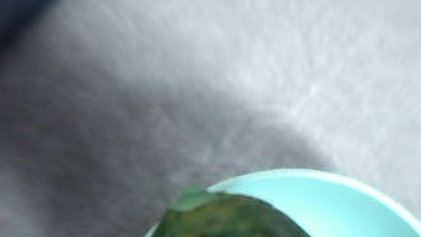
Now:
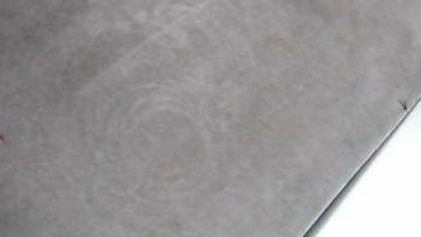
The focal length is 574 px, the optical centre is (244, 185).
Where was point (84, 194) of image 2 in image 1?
out of view
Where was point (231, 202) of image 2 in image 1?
out of view
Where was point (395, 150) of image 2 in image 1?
out of view
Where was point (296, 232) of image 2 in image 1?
out of view
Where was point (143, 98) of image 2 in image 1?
out of view
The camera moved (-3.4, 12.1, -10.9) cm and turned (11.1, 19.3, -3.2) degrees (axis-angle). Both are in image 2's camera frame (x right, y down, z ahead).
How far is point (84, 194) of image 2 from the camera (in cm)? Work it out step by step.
Same point in image 1: out of view, so can't triangulate
Depth ≈ 28.0 cm
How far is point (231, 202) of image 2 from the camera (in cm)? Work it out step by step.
Same point in image 1: out of view, so can't triangulate
Depth ≈ 32.4 cm
